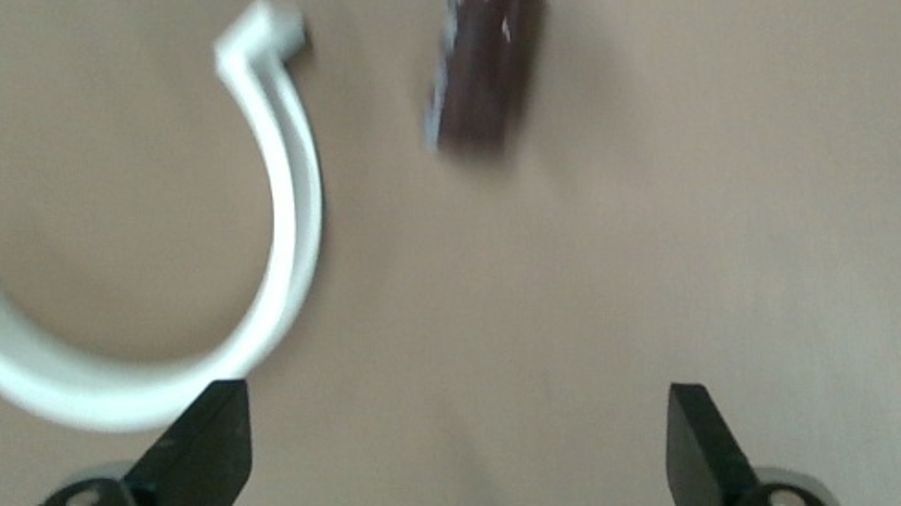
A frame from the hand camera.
How far does the arm still need to advance before the fingertips are even with the dark block (m)? Leave out the unit.
0.066

Estimate the sideways and vertical offset of the dark block from the gripper's line of sight. Give it in m. Leave out the unit. Positive means right and up.
0.004, 0.088

